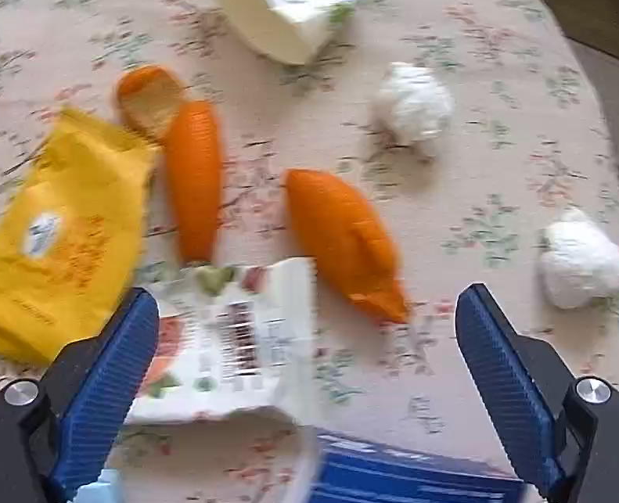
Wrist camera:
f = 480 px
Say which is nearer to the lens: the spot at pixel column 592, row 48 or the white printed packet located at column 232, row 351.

the white printed packet located at column 232, row 351

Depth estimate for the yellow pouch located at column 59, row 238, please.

around 21.2 cm

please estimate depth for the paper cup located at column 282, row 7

around 23.6 cm

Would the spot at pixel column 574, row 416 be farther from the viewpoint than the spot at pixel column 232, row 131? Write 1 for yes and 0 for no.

0

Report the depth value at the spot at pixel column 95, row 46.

around 25.2 cm

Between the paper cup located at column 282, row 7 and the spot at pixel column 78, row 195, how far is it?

around 14.7 cm

